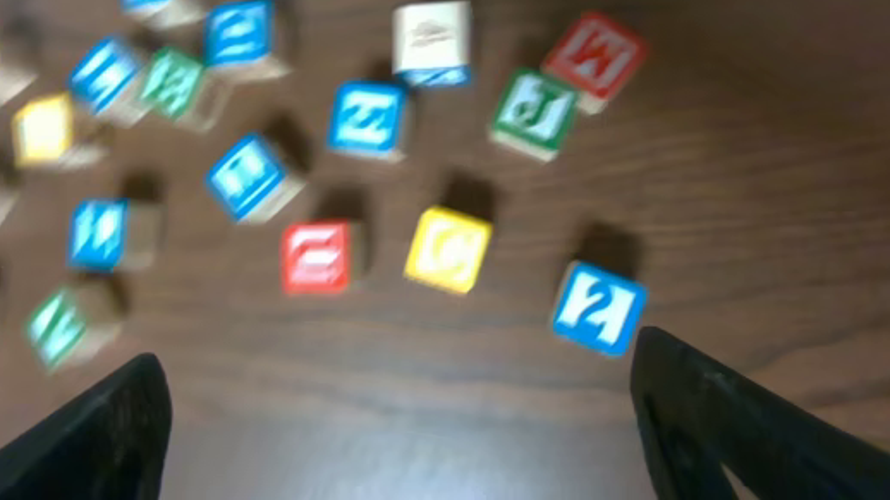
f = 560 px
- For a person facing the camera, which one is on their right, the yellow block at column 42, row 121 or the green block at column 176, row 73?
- The yellow block.
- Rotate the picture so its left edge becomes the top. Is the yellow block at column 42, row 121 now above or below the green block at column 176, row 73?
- Above.
